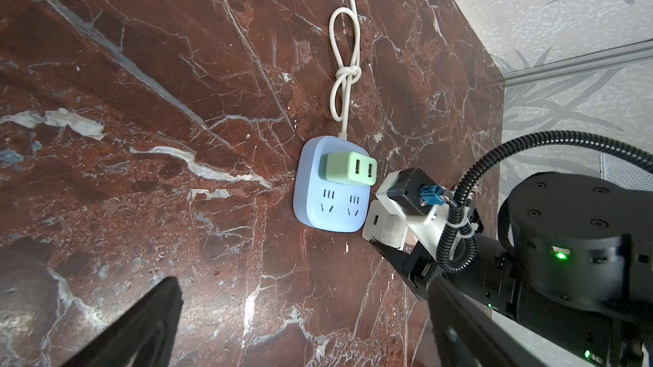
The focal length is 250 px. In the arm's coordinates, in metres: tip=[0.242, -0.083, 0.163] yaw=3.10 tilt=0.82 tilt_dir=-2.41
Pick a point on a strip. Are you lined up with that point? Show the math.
Strip: pixel (323, 200)
Spot straight below the gripper: (196, 225)
Gap right in the image ≈ 0.119 m
Gap up in the image ≈ 0.016 m
Image right, in the arm's axes = (cos(yaw), sin(yaw)) = (cos(3.10), sin(3.10)) = (-0.999, 0.042)
Image up, in the arm's axes = (-sin(yaw), cos(yaw)) = (-0.042, -0.999)
Move = gap right × image right + gap up × image up = 0.119 × (-0.999, 0.042) + 0.016 × (-0.042, -0.999) = (-0.120, -0.011) m
Goal = tip + move = (0.242, -0.083) + (-0.120, -0.011) = (0.122, -0.094) m
Distance to move = √((-0.120)² + (-0.011)²) = 0.121 m
Lined up (within 0.02 m)? 0.121 ≥ 0.02, so no
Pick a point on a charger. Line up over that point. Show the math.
Charger: pixel (379, 228)
Spot straight below the gripper: (196, 225)
Gap right in the image ≈ 0.216 m
Gap up in the image ≈ -0.026 m
Image right, in the arm's axes = (cos(yaw), sin(yaw)) = (cos(3.10), sin(3.10)) = (-0.999, 0.042)
Image up, in the arm's axes = (-sin(yaw), cos(yaw)) = (-0.042, -0.999)
Move = gap right × image right + gap up × image up = 0.216 × (-0.999, 0.042) + (-0.026) × (-0.042, -0.999) = (-0.215, 0.035) m
Goal = tip + move = (0.242, -0.083) + (-0.215, 0.035) = (0.027, -0.048) m
Distance to move = √((-0.215)² + 0.035²) = 0.218 m
Lined up already (within 0.02 m)? 0.218 ≥ 0.02, so no
